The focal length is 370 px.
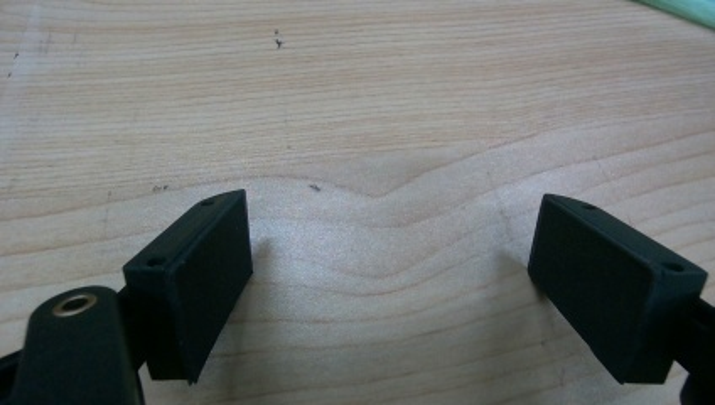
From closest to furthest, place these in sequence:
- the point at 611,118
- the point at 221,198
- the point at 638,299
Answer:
the point at 638,299, the point at 221,198, the point at 611,118

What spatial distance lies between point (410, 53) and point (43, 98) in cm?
13.4

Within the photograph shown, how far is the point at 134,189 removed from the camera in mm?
113

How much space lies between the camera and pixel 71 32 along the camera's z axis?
0.475 feet

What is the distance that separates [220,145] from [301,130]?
0.089 ft

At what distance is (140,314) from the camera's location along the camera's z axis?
6.2 cm

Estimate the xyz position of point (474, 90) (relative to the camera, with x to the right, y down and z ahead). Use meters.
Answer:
(0.042, -0.041, 0.132)

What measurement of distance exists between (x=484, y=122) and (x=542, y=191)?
3.0 centimetres

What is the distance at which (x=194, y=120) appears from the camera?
0.125m

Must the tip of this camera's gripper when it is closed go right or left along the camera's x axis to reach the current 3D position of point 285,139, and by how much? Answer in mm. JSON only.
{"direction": "left", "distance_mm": 33}

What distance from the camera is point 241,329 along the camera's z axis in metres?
0.094

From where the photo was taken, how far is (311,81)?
0.438 ft

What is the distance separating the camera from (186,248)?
0.065 metres

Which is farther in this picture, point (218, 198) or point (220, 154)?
point (220, 154)

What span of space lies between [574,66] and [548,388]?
0.376ft

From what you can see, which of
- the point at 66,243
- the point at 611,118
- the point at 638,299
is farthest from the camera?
the point at 611,118

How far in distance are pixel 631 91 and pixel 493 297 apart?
9.8 cm

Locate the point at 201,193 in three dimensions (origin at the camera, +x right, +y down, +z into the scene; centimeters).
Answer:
(-4.8, -0.3, 11.2)

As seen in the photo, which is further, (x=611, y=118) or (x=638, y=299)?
(x=611, y=118)

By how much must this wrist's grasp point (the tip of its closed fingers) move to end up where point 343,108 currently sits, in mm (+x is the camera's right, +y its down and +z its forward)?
(-15, -40, 14)

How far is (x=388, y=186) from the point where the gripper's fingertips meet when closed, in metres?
0.013

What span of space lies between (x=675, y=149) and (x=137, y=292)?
15.8 centimetres

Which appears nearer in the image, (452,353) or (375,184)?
(452,353)

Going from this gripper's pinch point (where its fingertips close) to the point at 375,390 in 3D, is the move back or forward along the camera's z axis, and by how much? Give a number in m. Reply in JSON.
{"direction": "back", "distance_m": 0.025}

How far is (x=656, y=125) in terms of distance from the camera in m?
0.125

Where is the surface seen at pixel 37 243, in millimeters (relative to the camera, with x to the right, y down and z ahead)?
(-92, 12, 105)

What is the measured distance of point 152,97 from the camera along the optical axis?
0.427ft
